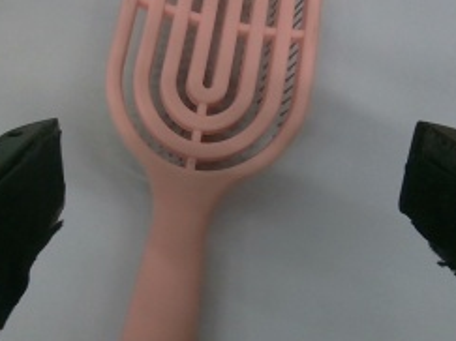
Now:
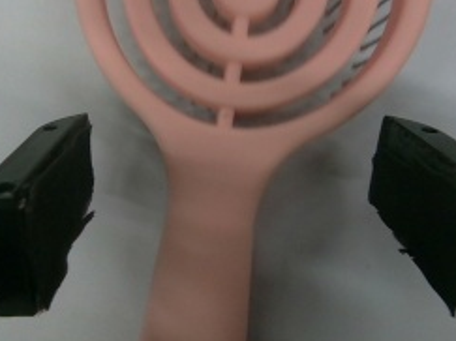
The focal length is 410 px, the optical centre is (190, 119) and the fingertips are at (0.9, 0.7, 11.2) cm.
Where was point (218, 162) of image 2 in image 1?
[185, 192]
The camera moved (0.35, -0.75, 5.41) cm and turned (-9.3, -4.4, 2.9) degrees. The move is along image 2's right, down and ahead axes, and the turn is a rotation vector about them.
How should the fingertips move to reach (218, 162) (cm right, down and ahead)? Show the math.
In image 1: (185, 192)
Lens distortion: small
Corrected for the turn = (185, 192) rotated by (9.3, 4.4, -2.9) degrees = (218, 124)
Disparity in y = 124 - 162 = -38 px
Pixels from centre = 124 - 119 = 5 px
Depth = (focal length * move down - pixels from centre * move ahead) / disparity = (410 * (-0.75) - 5 * 5.41) / (-38) = (-307.5 - 27.05) / (-38) = -334.55 / (-38) = 8.8 cm
Right of the camera = (x - centre x) * depth / focal length = (218 - 190) * 8.8 / 410 = 0.6 cm
Down from the camera = (y - centre y) * depth / focal length = (162 - 119) * 8.8 / 410 = 0.9 cm
Offset = (right, down, depth) - fingertips = (0.6, 0.9, 8.8) - (0.9, 0.7, 11.2) = (-0.3, 0.2, -2.4) cm
Would closing now pinch that exact spot? yes
